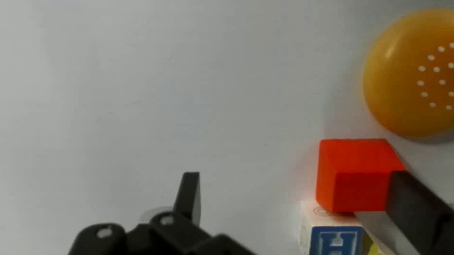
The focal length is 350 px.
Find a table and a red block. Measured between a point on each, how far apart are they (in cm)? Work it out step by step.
Table: pixel (122, 86), depth ≈ 19.6 cm
Red block: pixel (357, 175), depth ≈ 17.7 cm
Difference in the image plane ≈ 13.3 cm
Depth difference = 19.6 - 17.7 = 1.9 cm
Straight-line distance = √(difference in the image plane² + depth difference²) = √(13.3² + 1.9²) = 13.4 cm
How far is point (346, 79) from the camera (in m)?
0.20
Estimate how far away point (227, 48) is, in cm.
18.9
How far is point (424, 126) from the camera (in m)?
0.19
